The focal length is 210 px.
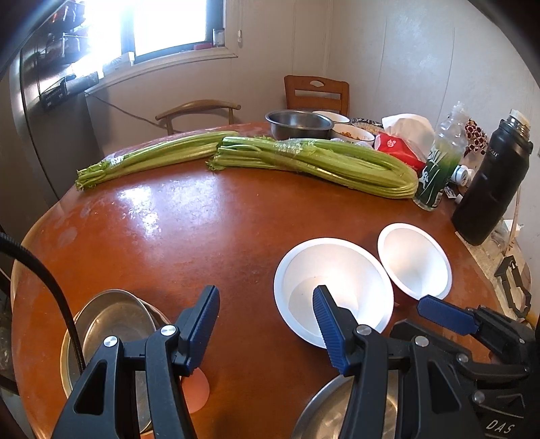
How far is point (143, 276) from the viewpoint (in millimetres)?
220

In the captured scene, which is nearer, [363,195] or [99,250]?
[99,250]

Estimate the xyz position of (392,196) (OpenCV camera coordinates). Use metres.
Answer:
(0.231, -0.074, 0.331)

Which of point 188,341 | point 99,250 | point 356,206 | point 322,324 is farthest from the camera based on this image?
point 356,206

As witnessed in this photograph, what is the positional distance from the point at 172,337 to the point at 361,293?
0.181 meters

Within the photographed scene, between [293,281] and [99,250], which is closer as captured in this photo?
[293,281]

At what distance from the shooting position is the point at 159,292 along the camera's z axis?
0.208 metres

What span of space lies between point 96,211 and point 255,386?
39.8 cm

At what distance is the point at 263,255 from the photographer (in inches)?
9.86

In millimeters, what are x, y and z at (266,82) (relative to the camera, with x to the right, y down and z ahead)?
(-10, -939, 1016)

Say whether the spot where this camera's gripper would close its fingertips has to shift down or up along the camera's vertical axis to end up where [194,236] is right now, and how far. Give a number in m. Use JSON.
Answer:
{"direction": "up", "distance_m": 0.034}

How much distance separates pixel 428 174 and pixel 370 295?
0.952 feet

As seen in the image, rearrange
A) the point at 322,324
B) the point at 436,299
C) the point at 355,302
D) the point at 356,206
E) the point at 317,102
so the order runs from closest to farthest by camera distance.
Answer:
the point at 322,324
the point at 436,299
the point at 355,302
the point at 356,206
the point at 317,102

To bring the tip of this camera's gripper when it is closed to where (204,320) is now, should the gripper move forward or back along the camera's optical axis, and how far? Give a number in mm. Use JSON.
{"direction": "back", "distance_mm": 41}

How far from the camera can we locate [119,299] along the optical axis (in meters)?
0.151

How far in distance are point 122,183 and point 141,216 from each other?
15.5 centimetres

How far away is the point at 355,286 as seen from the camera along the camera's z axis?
199 mm

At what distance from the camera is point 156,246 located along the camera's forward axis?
25.3 cm

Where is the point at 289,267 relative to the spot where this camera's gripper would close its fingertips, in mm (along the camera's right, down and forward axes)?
(19, -7, 51)

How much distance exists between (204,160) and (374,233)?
355mm

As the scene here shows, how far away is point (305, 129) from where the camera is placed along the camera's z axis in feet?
1.287

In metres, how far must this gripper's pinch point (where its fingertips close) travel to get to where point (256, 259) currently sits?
0.117

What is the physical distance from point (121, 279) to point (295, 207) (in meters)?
0.269

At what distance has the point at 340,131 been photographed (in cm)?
46.6

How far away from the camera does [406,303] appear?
175 millimetres

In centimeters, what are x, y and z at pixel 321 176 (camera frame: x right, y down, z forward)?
(9.5, -10.6, 34.9)

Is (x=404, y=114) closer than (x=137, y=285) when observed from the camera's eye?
No
